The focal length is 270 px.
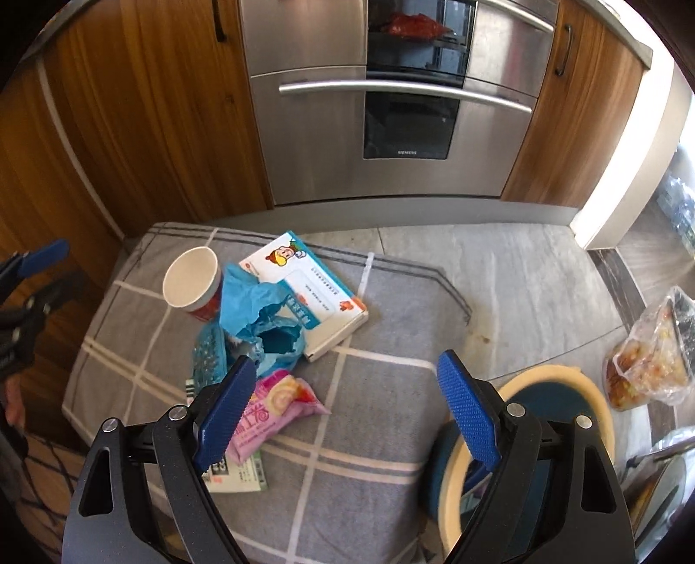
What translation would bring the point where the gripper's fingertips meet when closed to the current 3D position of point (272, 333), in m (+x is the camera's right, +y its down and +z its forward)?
(-0.073, 0.008, 0.118)

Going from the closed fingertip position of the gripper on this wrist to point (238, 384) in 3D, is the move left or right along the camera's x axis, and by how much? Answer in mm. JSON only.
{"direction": "left", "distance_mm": 43}

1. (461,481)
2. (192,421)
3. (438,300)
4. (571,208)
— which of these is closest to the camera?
(192,421)

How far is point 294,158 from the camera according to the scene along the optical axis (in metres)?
0.49

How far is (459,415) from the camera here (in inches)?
3.33

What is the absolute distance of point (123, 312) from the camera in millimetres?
304

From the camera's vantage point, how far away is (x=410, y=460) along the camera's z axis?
0.721 feet

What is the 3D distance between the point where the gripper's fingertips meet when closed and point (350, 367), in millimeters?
154

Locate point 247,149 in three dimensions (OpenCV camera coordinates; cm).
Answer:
(-20.0, -27.5, 45.6)

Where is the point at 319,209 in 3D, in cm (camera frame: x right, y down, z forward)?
(-6.8, -18.8, 63.0)

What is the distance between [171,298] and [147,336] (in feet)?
0.40

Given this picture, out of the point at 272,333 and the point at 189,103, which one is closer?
the point at 272,333

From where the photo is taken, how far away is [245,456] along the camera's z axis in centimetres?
18.9

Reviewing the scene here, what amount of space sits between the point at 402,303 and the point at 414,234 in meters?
0.43

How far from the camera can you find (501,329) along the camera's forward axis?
0.54 metres

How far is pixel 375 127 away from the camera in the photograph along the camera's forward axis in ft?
1.50

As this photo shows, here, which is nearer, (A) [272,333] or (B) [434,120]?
(A) [272,333]

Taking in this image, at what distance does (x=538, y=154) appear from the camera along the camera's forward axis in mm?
499

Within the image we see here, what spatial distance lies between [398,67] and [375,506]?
2.034 ft

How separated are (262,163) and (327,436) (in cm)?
50.3

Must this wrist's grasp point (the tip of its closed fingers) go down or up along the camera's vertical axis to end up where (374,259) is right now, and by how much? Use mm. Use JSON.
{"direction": "up", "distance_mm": 73}

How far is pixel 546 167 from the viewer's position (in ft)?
1.75

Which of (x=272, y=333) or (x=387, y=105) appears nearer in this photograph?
(x=272, y=333)

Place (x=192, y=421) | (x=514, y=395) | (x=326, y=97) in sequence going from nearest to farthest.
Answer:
(x=192, y=421)
(x=514, y=395)
(x=326, y=97)

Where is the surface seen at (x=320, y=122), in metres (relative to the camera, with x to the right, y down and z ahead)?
(-0.052, -0.309, 0.434)

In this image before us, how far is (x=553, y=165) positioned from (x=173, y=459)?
87.5 cm

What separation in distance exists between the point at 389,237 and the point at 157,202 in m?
0.61
